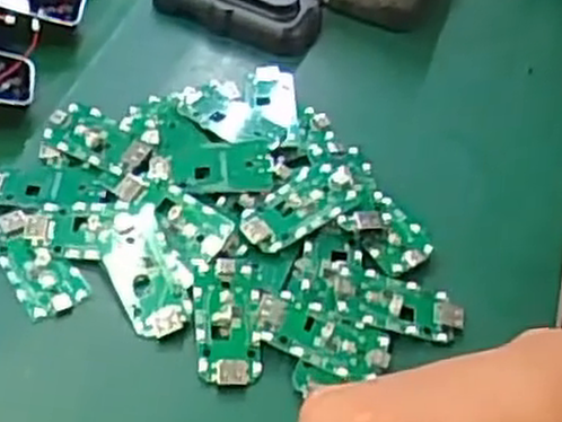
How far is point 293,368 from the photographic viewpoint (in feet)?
1.335

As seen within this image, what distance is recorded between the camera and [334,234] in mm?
456

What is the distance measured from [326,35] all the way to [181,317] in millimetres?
246

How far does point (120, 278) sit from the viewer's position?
429 mm

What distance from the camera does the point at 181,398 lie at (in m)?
0.396

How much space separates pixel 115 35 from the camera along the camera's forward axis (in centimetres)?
56.9

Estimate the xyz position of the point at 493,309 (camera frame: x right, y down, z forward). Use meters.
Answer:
(0.105, 0.049, 0.446)

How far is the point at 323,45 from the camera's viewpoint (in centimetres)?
57.2

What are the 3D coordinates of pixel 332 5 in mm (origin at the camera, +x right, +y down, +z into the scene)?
(35, -140, 600)

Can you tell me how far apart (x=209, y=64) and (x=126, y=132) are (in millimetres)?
93

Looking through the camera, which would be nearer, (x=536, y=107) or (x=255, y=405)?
(x=255, y=405)

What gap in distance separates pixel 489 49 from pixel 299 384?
0.997ft

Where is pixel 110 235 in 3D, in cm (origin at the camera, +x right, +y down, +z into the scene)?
(-8.5, 1.2, 43.6)

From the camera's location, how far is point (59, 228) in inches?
17.35

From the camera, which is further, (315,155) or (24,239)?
(315,155)

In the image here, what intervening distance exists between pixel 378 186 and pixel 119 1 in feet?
0.776

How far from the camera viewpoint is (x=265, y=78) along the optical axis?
0.532 m

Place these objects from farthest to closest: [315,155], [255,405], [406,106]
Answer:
[406,106] > [315,155] > [255,405]

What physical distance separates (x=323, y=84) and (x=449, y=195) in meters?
0.106

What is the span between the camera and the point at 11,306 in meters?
0.416

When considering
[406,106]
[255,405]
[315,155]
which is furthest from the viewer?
[406,106]

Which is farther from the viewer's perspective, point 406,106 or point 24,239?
point 406,106

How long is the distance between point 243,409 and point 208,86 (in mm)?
205
